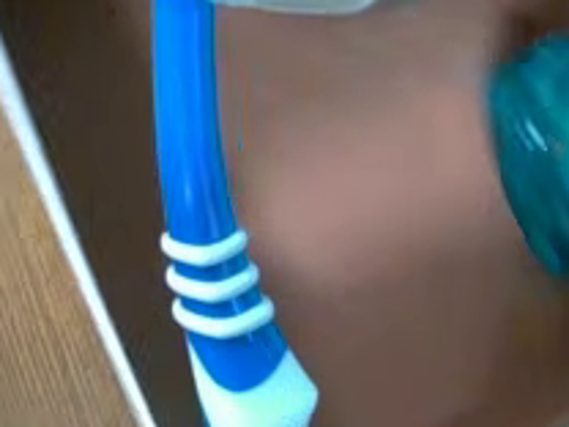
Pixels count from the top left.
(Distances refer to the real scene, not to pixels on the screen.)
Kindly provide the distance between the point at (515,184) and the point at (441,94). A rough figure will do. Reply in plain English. Close to 0.04 m.
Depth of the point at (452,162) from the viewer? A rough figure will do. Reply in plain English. 0.32 m from the camera.
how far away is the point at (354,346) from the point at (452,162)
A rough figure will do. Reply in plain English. Close to 0.08 m.
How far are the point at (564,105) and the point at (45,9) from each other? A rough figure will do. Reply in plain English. The distance is about 0.17 m.
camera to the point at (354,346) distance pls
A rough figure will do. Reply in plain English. It's about 0.31 m away.
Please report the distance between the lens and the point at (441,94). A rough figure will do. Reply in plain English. 0.33 m.
